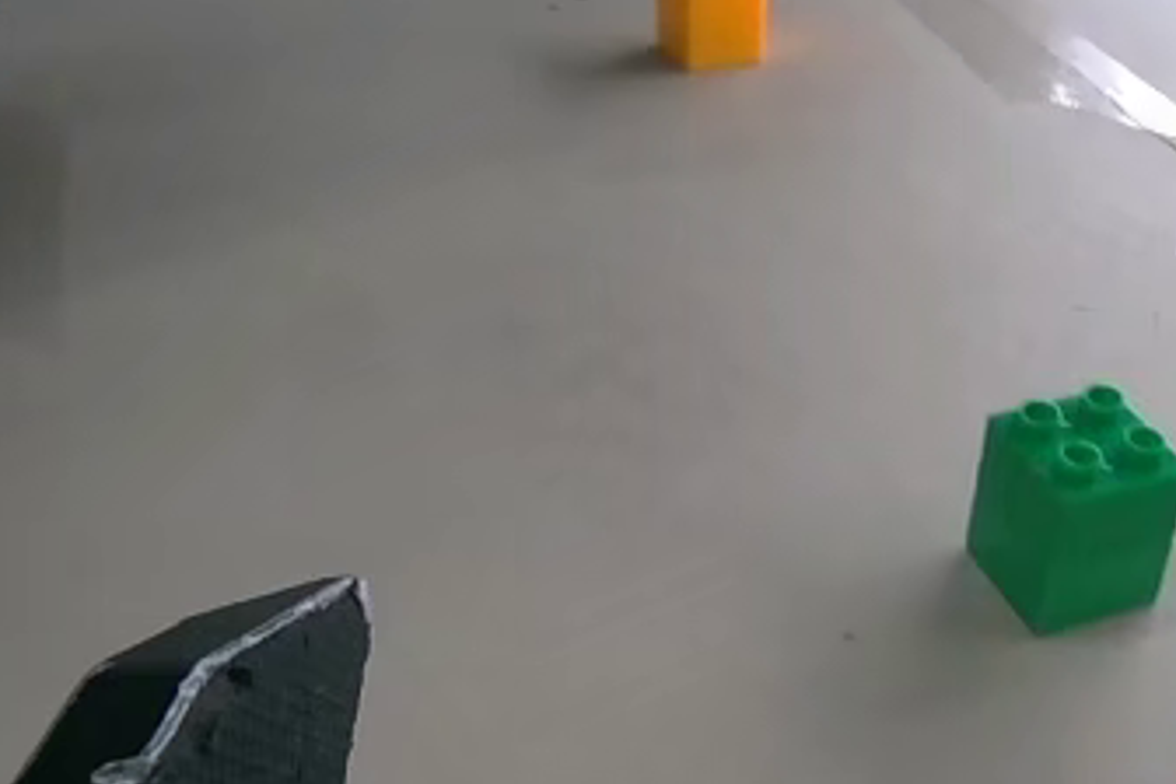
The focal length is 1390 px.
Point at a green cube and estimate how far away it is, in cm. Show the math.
Pixel: (1079, 502)
Edge pixels: (1058, 630), (1097, 388)
Apparent size = √((1097 - 1058)² + (630 - 388)²) = 245 px
Real size ≈ 5.1 cm
Distance from the camera = focal length · real size / apparent size = 1390 · 5.1 / 245 = 28.9 cm
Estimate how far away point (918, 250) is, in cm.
40.8
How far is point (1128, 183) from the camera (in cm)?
44.2
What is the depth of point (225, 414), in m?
0.339
